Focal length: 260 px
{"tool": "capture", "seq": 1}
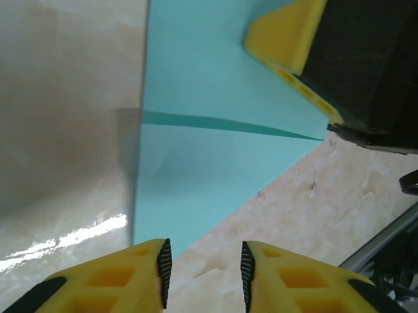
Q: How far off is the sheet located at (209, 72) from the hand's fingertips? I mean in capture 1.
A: approx. 10 centimeters
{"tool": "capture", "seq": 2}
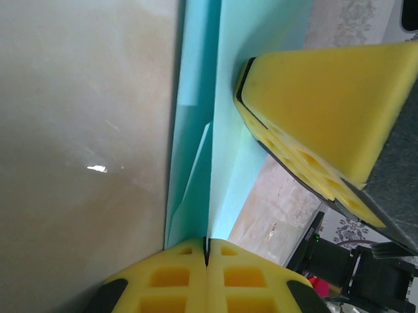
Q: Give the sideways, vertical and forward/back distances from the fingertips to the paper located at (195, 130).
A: 0 centimeters to the left, 5 centimeters up, 0 centimeters back
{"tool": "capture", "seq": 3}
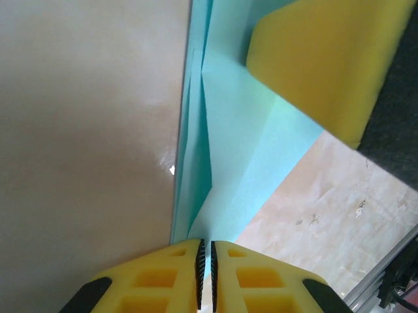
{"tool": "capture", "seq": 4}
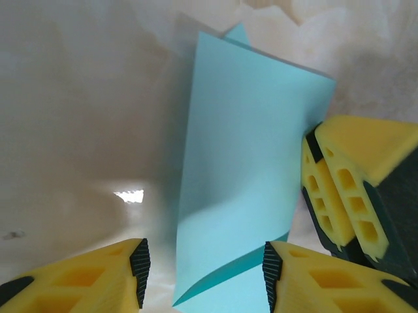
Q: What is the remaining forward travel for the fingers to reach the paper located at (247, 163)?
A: approx. 4 centimeters
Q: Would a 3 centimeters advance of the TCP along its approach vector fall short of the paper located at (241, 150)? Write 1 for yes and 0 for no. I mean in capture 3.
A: 0
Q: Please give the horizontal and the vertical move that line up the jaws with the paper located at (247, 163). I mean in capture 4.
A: 2 centimeters to the right, 2 centimeters up
